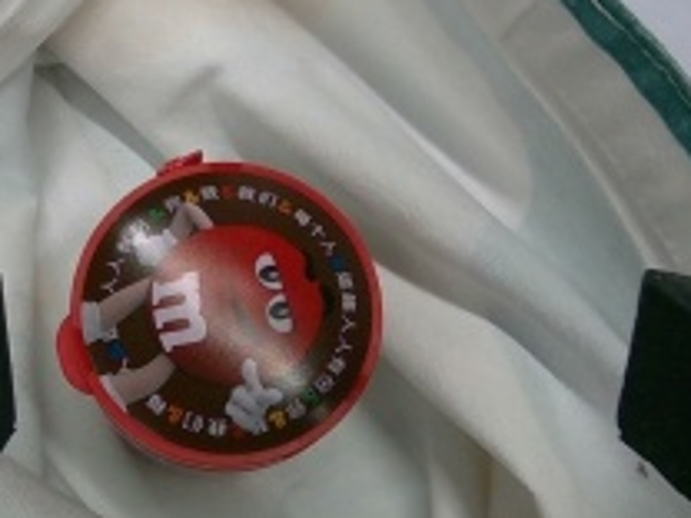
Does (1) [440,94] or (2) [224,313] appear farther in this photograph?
(1) [440,94]

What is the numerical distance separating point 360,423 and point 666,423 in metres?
0.131

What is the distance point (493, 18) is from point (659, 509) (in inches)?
4.96

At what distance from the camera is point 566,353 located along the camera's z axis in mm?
185

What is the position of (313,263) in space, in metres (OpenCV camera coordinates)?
(-0.007, 0.001, 0.151)

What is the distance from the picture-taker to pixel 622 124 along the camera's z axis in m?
0.182

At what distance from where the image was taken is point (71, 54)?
207 millimetres

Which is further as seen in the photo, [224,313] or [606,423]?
[606,423]

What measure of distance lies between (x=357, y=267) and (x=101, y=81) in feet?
0.353

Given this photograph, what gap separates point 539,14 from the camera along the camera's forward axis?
7.06 inches

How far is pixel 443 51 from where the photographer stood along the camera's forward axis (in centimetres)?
21.3

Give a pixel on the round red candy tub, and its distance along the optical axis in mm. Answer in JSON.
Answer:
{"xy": [224, 313], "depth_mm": 142}

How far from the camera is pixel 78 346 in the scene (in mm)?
137

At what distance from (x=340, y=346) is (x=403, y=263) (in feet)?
0.174

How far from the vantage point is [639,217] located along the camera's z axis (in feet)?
0.619

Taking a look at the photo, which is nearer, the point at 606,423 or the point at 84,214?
the point at 606,423

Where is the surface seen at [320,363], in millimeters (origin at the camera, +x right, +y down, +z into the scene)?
(-5, 21, 145)

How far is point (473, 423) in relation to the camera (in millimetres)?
180
